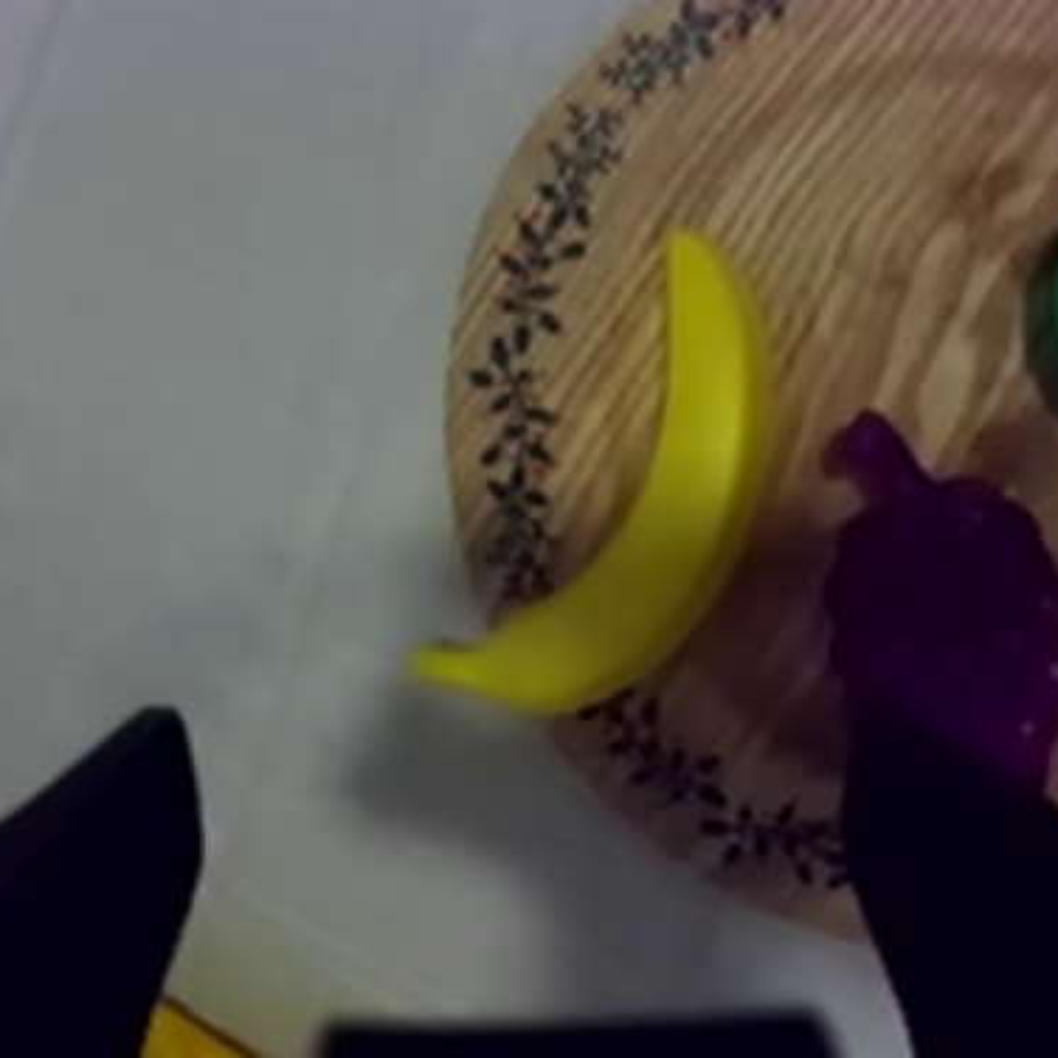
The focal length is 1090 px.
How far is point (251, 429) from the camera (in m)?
0.377
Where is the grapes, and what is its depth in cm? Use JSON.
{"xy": [944, 592], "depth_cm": 26.2}
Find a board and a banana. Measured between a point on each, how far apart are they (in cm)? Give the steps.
Board: at (887, 170), depth: about 30.0 cm
Banana: at (648, 521), depth: about 29.6 cm
Offset in the image plane: about 13.1 cm
Depth offset = 30.0 - 29.6 = 0.4 cm
Distance = sqrt(offset in the image plane^2 + depth offset^2) = sqrt(13.1^2 + 0.4^2) = 13.1 cm
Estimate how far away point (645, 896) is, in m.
0.348
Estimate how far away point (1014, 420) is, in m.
0.296
